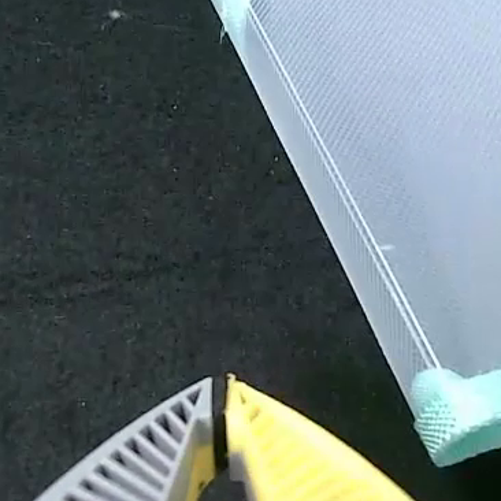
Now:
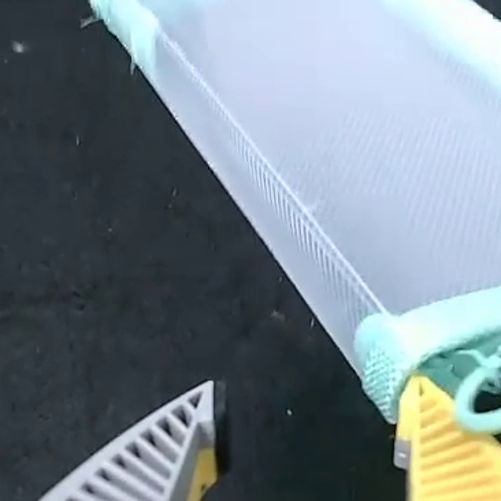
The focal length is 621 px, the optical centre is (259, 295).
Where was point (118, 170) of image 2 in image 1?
[216, 138]
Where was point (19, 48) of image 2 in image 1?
[116, 14]
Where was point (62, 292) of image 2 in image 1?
[162, 264]
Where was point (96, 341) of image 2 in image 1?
[198, 315]
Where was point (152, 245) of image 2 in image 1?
[254, 214]
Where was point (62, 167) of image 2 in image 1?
[159, 137]
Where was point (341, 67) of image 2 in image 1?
[456, 15]
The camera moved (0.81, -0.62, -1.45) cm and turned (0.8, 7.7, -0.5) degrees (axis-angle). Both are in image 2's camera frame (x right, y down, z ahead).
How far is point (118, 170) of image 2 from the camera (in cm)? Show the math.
In image 1: (216, 138)
Lens distortion: small
With the camera's turn undone = (216, 138) rotated by (-0.8, -7.7, 0.5) degrees = (133, 144)
Disparity in y = 144 - 170 = -26 px
Pixels from centre = 144 - 295 = -151 px
Depth = (focal length · move down - pixels from centre · move ahead) / disparity = (621 · (-0.62) - (-151) · (-1.45)) / (-26) = (-385.02 - 218.95) / (-26) = -603.97 / (-26) = 23.2 cm
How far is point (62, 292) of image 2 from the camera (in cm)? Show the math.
In image 1: (162, 264)
Lens distortion: small
With the camera's turn undone = (162, 264) rotated by (-0.8, -7.7, 0.5) degrees = (74, 271)
Disparity in y = 271 - 292 = -21 px
Pixels from centre = 271 - 295 = -24 px
Depth = (focal length · move down - pixels from centre · move ahead) / disparity = (621 · (-0.62) - (-24) · (-1.45)) / (-21) = (-385.02 - 34.8) / (-21) = -419.82 / (-21) = 20.0 cm
